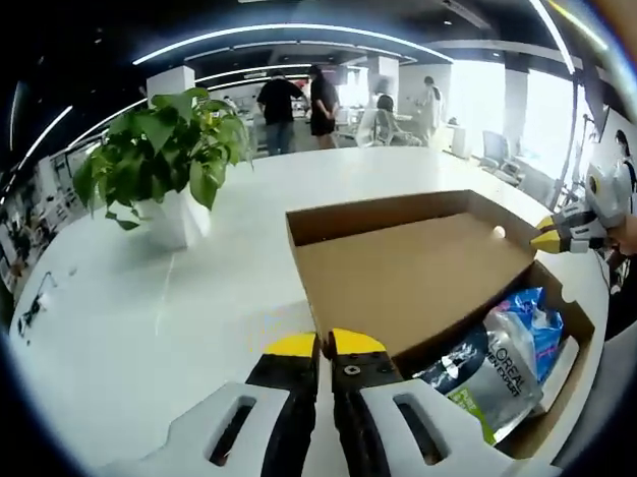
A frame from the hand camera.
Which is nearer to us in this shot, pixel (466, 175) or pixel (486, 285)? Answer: Pixel (486, 285).
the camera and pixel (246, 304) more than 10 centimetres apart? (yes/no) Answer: Yes.
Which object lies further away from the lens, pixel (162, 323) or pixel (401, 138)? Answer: Pixel (401, 138).
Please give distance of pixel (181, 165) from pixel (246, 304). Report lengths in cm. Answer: 24.4 centimetres.
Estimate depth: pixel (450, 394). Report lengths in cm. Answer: 11.9 centimetres.
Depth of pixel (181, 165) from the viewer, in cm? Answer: 28.5 centimetres.
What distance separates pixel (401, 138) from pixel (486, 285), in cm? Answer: 305.7 centimetres.
